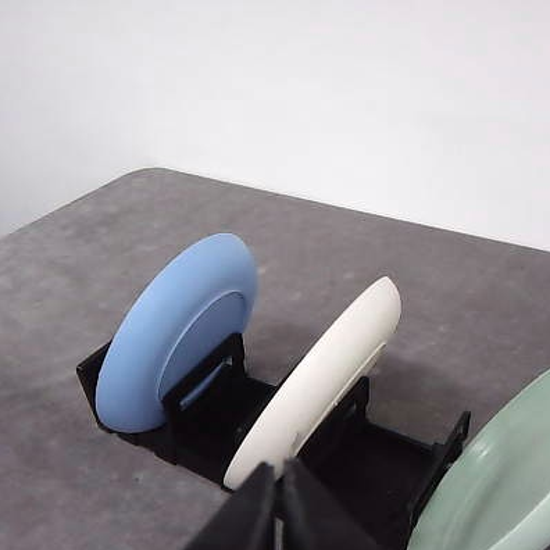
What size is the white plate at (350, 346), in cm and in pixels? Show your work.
Physical span ≈ 17.5 cm
Opposite edges: (231, 488), (397, 292)
Span in pixels = √((397 − 231)² + (488 − 292)²) = 257 px
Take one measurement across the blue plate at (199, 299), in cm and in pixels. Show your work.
Physical span ≈ 18.4 cm
Opposite edges: (100, 418), (246, 249)
Span in pixels = √((246 − 100)² + (418 − 249)²) = 223 px
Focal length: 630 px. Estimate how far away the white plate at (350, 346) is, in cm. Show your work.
Depth = focal length × physical span ÷ span in pixels = 630 × 17.5 ÷ 257 = 42.9 cm
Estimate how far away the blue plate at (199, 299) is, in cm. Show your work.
Depth = focal length × physical span ÷ span in pixels = 630 × 18.4 ÷ 223 = 52.0 cm
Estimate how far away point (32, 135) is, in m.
1.311
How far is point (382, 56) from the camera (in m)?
0.767
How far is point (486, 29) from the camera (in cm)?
68.0
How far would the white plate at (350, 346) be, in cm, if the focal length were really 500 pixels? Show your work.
Depth = focal length × physical span ÷ span in pixels = 500 × 17.5 ÷ 257 = 34.0 cm
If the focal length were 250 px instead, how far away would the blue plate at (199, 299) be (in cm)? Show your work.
Depth = focal length × physical span ÷ span in pixels = 250 × 18.4 ÷ 223 = 20.6 cm
